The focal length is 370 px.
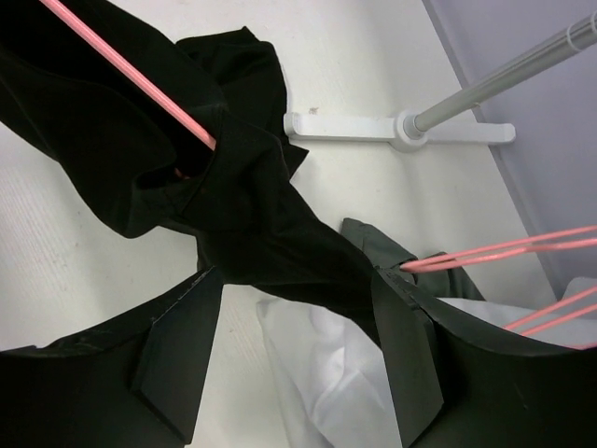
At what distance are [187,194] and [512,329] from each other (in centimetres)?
42.3

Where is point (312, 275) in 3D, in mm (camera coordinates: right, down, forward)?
(8, 25, 175)

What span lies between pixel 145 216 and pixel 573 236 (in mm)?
624

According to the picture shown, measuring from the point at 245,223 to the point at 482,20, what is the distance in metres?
0.576

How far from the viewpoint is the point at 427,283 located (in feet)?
1.576

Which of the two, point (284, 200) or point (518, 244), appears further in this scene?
point (518, 244)

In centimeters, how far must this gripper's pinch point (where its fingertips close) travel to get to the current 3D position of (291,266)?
2.3

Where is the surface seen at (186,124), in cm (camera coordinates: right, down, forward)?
(-4.0, -3.6, 13.6)

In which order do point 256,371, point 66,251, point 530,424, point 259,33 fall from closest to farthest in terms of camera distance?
point 530,424 → point 66,251 → point 256,371 → point 259,33

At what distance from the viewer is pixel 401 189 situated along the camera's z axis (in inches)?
20.79

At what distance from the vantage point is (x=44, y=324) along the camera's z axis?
38.6cm

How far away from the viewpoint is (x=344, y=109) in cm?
52.1

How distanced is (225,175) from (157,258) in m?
0.321

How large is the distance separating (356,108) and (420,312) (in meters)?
0.475

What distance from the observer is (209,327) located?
133 mm

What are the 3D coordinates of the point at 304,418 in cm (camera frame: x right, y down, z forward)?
(1.1, 23.2, 43.2)

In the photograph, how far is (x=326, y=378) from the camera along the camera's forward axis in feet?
1.434

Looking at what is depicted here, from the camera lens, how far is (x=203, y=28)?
18.87 inches

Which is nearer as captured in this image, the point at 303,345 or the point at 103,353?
the point at 103,353

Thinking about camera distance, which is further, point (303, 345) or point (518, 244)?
point (518, 244)

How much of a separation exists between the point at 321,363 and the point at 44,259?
1.083ft

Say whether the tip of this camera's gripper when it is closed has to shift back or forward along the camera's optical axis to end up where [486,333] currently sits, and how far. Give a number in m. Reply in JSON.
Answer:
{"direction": "back", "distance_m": 0.072}

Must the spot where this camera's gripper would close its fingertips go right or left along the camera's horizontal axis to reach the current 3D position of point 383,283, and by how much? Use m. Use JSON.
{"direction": "right", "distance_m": 0.031}

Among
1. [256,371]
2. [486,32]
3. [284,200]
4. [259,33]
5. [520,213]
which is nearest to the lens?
[284,200]

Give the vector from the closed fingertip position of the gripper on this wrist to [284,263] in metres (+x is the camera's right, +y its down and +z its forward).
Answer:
(-0.005, -0.002, 0.021)

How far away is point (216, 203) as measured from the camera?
0.148m

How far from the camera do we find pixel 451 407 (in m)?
0.072
